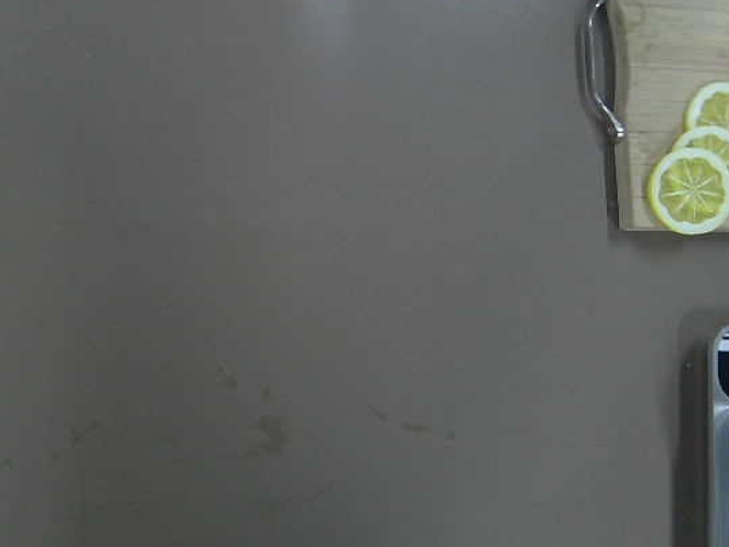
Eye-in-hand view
1. How far from the camera would you say the point at column 496, row 372 is? No need to be exact.
around 41 centimeters
2. distance from camera to the point at column 599, row 84? No need to be exact.
around 44 centimeters
3. What's the straight distance from the point at column 543, row 478 over to the point at column 158, row 65? No need to be exact.
around 36 centimeters
4. What distance is the point at column 602, row 126 from the camera at? No need to be exact.
around 44 centimeters
5. So how far away from us is the point at column 566, row 120 in this picture? No need to be exact.
around 44 centimeters
6. Distance of the point at column 459, row 540 from the lens? No need to be exact.
around 40 centimeters
7. Guess how far the point at column 158, row 65 is from the lens. No need to be exact.
around 39 centimeters
